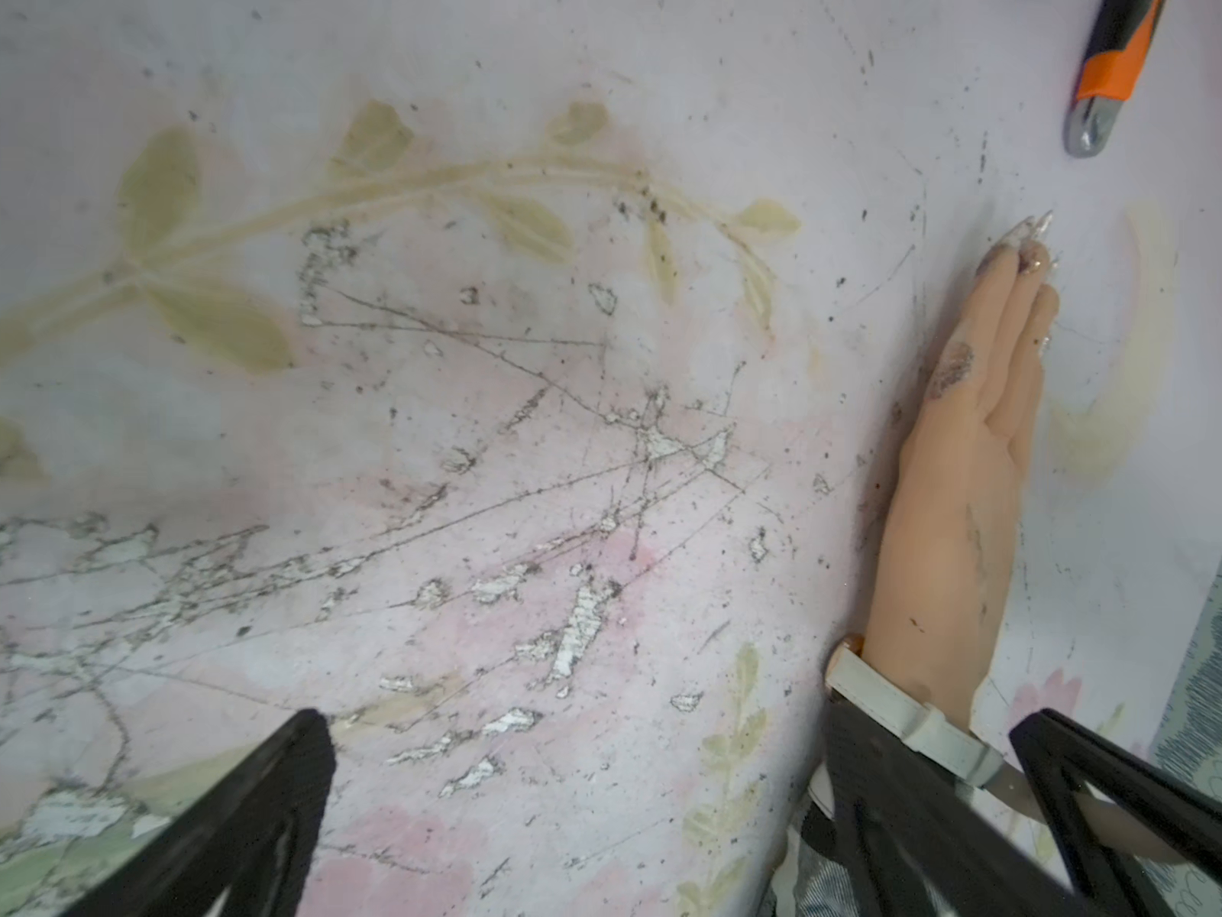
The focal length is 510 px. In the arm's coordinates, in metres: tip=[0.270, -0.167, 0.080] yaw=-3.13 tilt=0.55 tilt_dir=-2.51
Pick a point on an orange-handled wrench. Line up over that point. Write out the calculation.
Orange-handled wrench: pixel (1116, 72)
Spot straight below the gripper: (479, 596)
Error right in the image ≈ 0.295 m
Error up in the image ≈ 0.184 m
Image right, in the arm's axes = (cos(yaw), sin(yaw)) = (cos(-3.13), sin(-3.13)) = (-1.000, -0.012)
Image up, in the arm's axes = (-sin(yaw), cos(yaw)) = (0.012, -1.000)
Move = error right · image right + error up · image up = 0.295 · (-1.000, -0.012) + 0.184 · (0.012, -1.000) = (-0.293, -0.188) m
New position = tip + move = (0.270, -0.167) + (-0.293, -0.188) = (-0.023, -0.355) m
Distance to move = √((-0.293)² + (-0.188)²) = 0.348 m
Lined up already (within 0.02 m)? 0.348 ≥ 0.02, so no
